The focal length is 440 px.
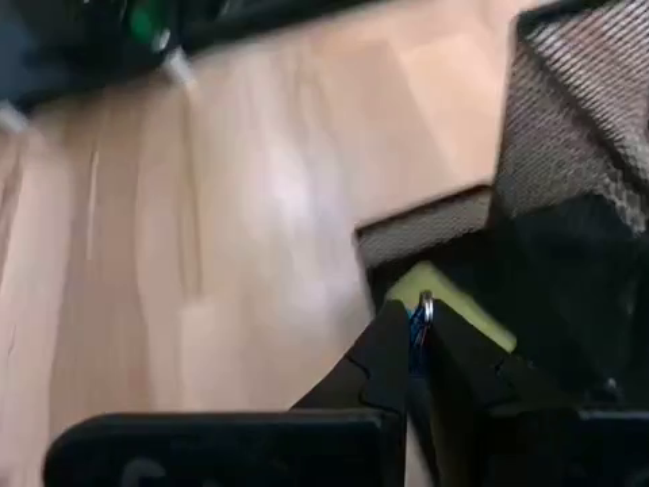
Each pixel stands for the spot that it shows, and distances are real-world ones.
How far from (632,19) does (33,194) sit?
0.282 meters

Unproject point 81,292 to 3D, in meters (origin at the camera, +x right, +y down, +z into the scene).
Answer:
(-0.111, 0.023, 0.215)

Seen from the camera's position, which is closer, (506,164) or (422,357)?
(422,357)

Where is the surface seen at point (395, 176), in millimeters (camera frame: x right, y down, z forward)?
(34, -32, 207)

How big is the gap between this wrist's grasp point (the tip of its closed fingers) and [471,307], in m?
0.061

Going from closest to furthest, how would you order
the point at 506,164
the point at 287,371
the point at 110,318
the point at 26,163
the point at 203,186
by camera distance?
the point at 506,164, the point at 287,371, the point at 110,318, the point at 203,186, the point at 26,163

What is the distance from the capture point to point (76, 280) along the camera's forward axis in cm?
22.0

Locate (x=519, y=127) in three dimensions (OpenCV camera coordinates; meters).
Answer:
(0.054, -0.032, 0.116)

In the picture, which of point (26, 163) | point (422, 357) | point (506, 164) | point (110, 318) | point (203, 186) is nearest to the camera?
point (422, 357)

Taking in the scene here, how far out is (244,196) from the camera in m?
0.222

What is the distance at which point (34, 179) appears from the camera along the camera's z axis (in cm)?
26.2

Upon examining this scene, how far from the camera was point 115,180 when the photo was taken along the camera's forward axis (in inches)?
9.74

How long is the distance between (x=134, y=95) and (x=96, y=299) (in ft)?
0.445

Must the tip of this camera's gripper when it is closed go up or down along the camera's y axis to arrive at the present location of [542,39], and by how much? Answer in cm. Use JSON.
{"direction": "up", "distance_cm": 6.7}

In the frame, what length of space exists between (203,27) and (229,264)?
0.525 feet

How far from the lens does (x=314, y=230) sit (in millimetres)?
203

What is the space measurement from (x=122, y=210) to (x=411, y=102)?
159 mm

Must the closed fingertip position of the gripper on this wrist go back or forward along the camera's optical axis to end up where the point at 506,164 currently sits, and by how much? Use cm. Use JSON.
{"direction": "forward", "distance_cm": 2.4}

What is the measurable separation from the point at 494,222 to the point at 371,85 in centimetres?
12.3

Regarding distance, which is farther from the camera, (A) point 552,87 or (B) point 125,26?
(B) point 125,26

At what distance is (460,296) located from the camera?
0.161m

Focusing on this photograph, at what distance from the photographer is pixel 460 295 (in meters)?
0.162

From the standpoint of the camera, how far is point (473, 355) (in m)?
0.072

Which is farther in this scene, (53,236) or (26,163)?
(26,163)

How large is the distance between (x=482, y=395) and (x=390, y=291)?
0.114 m

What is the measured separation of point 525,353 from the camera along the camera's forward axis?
0.146 m

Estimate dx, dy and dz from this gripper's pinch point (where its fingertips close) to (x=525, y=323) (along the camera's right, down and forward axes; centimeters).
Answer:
(4.8, 1.0, 4.2)
